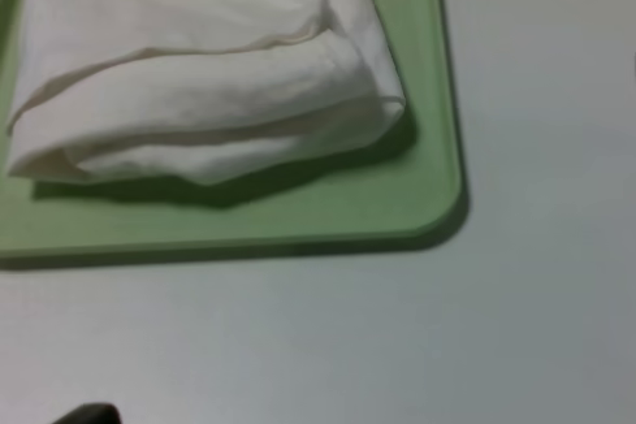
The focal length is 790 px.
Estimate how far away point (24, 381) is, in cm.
33.3
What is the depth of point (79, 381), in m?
0.334
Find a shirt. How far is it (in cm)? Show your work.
Pixel: (195, 59)
Edge pixels: (18, 62), (392, 62)
Apparent size = 392 - 18 = 374 px
Actual size ≈ 18.6 cm
Depth = focal length × actual size / apparent size = 790 × 18.6 / 374 = 39.3 cm
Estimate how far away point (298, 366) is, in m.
0.341
